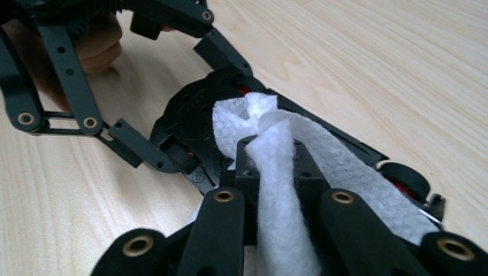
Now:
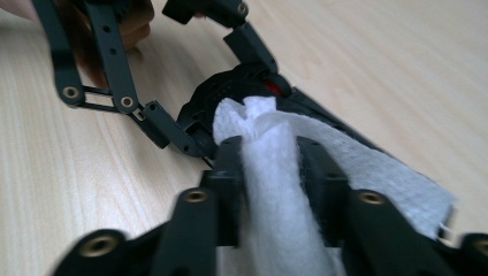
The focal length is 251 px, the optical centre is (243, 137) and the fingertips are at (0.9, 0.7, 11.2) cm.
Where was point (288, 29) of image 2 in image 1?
[265, 31]
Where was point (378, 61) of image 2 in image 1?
[359, 54]
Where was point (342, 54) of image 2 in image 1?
[321, 51]
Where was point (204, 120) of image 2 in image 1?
[178, 133]
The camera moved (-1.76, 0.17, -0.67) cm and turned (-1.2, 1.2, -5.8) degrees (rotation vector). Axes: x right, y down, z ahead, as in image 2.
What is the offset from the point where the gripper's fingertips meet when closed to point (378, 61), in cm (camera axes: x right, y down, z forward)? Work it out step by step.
In image 1: (359, 54)
Lens distortion: small
With the camera's turn undone = (359, 54) rotated by (1.2, -1.2, 5.8) degrees = (361, 61)
Shift in x = 361 − 378 = -17 px
Pixels from centre = 361 − 243 = 118 px
Depth = (focal length × move right − pixels from centre × move ahead) ÷ shift = (251 × (-1.76) − 118 × (-0.67)) ÷ (-17) = (-441.76 − (-79.06)) ÷ (-17) = -362.7 ÷ (-17) = 21.3 cm
Right of the camera = (x − centre x) × depth ÷ focal length = (378 − 243) × 21.3 ÷ 251 = 11.5 cm
Down from the camera = (y − centre y) × depth ÷ focal length = (61 − 137) × 21.3 ÷ 251 = -6.4 cm
Offset = (right, down, depth) − fingertips = (11.5, -6.4, 21.3) − (0.9, 0.7, 11.2) = (10.6, -7.1, 10.1) cm
If I closed now, would that point be between the fingertips? no
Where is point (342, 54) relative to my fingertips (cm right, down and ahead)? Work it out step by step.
In image 1: (321, 51)
Lens distortion: small
With the camera's turn undone = (321, 51) rotated by (1.2, -1.2, 5.8) degrees = (324, 54)
Shift in x = 324 − 342 = -18 px
Pixels from centre = 324 − 243 = 81 px
Depth = (focal length × move right − pixels from centre × move ahead) ÷ shift = (251 × (-1.76) − 81 × (-0.67)) ÷ (-18) = (-441.76 − (-54.27)) ÷ (-18) = -387.49 ÷ (-18) = 21.5 cm
Right of the camera = (x − centre x) × depth ÷ focal length = (342 − 243) × 21.5 ÷ 251 = 8.5 cm
Down from the camera = (y − centre y) × depth ÷ focal length = (54 − 137) × 21.5 ÷ 251 = -7.1 cm
Offset = (right, down, depth) − fingertips = (8.5, -7.1, 21.5) − (0.9, 0.7, 11.2) = (7.6, -7.8, 10.3) cm
If I closed now, would that point be between the fingertips? no
